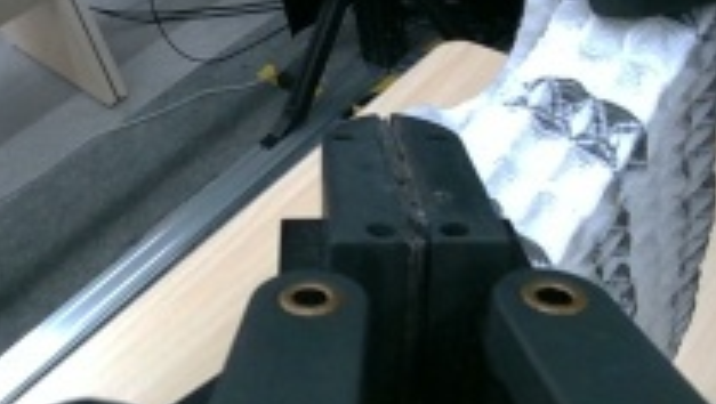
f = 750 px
How far is the cloth @ 608,159 from me, looking through this camera?
Answer:
Roughly 14.8 centimetres.
Please report the distance between the lens and point 159,371.
Answer:
Roughly 48.6 centimetres.
Which is closest to the camera between point 539,42 and point 190,241?
Answer:
Point 539,42.
distance from camera to point 587,361?
Answer:
Roughly 6.3 centimetres.
What depth would a depth sensor at the camera report for point 358,354?
Answer:
Roughly 6.3 centimetres.
Given point 704,200 and point 107,142, return the one farther from the camera.
Answer:
Point 107,142.
What's the straight distance from the cloth @ 608,159 over to point 190,241?
Answer:
Roughly 129.7 centimetres.
Let me check the distance from point 358,354 to point 159,371.
Answer:
Roughly 45.2 centimetres.
